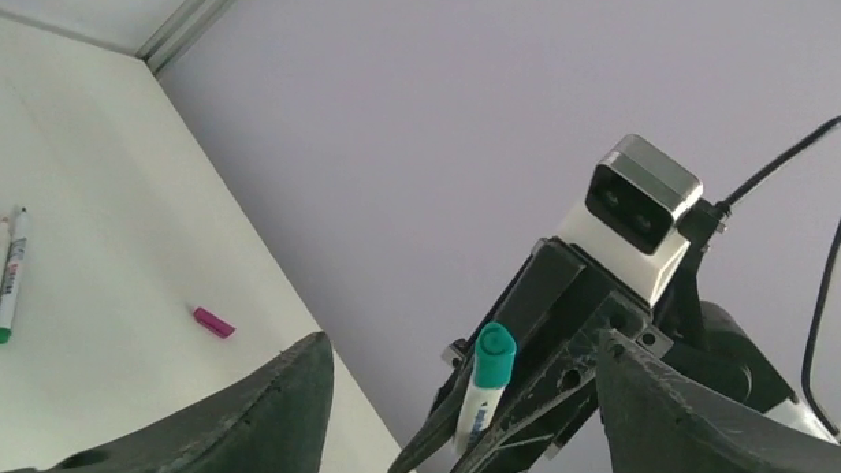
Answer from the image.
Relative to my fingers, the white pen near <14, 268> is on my left.
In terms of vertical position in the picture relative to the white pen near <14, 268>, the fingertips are further down.
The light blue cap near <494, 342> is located 3.3 cm from the end effector's fingertips.
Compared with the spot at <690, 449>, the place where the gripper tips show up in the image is higher.
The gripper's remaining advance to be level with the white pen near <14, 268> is 19.7 cm.
